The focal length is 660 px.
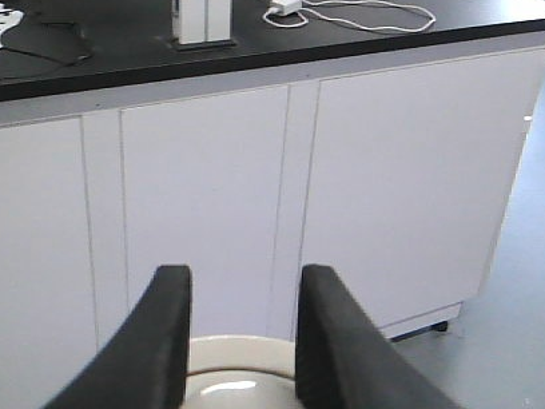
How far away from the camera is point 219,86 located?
994 mm

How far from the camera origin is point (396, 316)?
1.520 meters

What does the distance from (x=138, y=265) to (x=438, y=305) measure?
0.773 meters

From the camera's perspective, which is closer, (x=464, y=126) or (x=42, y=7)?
(x=42, y=7)

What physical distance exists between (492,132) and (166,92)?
0.697m

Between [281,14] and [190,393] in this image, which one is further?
[281,14]

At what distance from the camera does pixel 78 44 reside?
99.2 cm

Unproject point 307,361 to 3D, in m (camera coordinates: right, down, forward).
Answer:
(0.005, 0.023, 0.100)

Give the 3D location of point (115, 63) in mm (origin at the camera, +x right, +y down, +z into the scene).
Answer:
(-229, -206, 939)

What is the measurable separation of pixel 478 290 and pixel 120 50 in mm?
1058

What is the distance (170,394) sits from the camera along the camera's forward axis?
0.275 ft

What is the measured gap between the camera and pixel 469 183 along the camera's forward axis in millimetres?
1383

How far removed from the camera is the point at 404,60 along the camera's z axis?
3.664 ft

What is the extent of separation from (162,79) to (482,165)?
0.732 meters

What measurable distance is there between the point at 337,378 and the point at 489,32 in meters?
1.182

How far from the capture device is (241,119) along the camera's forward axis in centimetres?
104.9

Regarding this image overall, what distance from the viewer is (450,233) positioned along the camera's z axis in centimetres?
144.5

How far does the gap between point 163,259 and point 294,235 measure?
0.831 feet

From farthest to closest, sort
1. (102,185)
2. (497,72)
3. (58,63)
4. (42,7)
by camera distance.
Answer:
(497,72) > (42,7) > (102,185) > (58,63)

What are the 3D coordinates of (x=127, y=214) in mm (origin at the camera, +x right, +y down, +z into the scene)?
(-234, 16, 1056)

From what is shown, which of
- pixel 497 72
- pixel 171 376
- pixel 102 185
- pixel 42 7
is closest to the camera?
pixel 171 376

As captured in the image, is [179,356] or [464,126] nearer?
[179,356]

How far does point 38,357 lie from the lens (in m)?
1.135
